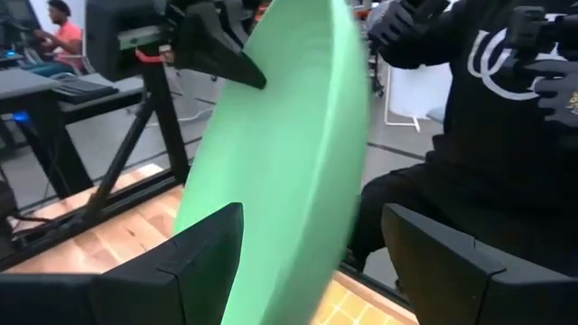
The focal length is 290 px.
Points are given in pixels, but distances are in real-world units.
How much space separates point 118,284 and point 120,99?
50.29 inches

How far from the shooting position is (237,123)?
0.904 feet

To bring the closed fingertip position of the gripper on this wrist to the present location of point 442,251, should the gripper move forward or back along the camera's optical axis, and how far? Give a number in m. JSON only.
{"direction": "back", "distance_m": 0.037}

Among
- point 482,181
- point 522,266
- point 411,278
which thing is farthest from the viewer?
point 482,181

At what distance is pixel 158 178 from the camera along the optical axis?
0.769 meters

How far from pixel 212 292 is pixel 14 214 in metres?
0.670

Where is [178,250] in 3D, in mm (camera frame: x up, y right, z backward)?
(-19, -26, -66)

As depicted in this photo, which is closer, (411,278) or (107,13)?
(411,278)

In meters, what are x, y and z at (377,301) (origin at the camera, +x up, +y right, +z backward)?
(-0.200, 0.127, -0.426)

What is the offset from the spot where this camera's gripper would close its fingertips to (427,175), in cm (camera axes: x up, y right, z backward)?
(-0.5, 31.9, -59.5)

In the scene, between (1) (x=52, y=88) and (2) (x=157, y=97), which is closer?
(2) (x=157, y=97)

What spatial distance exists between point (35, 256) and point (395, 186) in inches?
31.10

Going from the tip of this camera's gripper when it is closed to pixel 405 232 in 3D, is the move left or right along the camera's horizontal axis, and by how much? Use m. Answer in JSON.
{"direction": "right", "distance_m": 0.025}

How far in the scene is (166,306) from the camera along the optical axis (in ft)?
0.168

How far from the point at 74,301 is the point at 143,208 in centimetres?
73.5

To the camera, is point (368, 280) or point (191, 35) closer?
point (191, 35)

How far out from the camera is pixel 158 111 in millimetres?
667

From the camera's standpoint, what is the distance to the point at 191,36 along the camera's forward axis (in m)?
0.235

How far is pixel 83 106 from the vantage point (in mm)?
1037

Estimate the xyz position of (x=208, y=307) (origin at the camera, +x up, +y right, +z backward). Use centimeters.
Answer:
(-3.5, -2.0, -7.1)

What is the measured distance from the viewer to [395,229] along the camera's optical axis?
0.097 metres

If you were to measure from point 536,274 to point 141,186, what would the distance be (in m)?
0.809

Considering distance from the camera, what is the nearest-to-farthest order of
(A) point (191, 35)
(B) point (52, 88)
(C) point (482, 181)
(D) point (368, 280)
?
(A) point (191, 35)
(D) point (368, 280)
(C) point (482, 181)
(B) point (52, 88)

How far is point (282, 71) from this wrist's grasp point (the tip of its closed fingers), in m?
0.156

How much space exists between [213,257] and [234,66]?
0.212 metres

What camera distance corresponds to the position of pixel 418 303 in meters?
0.084

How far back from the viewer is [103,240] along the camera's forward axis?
59.6cm
